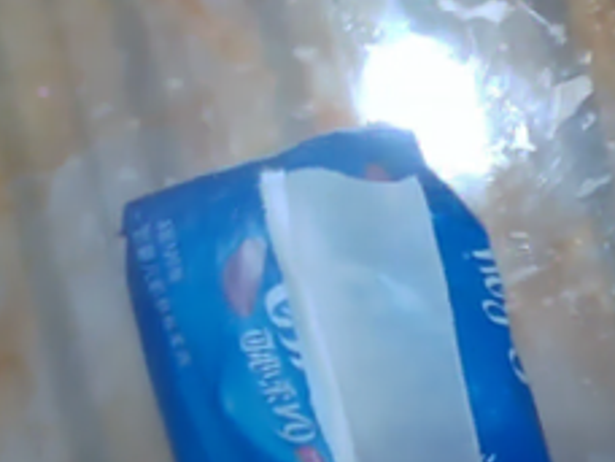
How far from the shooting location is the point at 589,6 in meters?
0.395

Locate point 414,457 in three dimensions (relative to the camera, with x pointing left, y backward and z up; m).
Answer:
(-0.029, -0.331, -0.061)

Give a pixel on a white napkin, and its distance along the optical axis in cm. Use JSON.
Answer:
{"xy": [378, 357], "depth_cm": 33.6}

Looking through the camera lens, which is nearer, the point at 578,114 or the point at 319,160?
the point at 319,160

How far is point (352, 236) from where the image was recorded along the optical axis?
344 millimetres

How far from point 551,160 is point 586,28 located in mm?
46

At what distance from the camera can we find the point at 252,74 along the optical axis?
1.331 feet

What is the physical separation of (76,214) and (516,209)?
143mm

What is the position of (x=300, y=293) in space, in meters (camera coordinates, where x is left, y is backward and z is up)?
(0.002, -0.341, -0.017)

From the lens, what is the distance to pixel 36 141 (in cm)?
41.2

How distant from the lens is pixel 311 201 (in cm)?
34.4

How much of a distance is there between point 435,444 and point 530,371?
72 mm

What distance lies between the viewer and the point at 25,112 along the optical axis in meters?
0.413

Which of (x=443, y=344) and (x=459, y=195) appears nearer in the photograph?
(x=443, y=344)

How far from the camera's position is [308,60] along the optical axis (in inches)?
15.90

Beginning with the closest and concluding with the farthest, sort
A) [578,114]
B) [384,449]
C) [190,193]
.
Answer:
[384,449]
[190,193]
[578,114]

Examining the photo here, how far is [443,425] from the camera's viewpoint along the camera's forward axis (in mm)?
333

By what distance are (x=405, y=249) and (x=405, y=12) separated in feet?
0.311
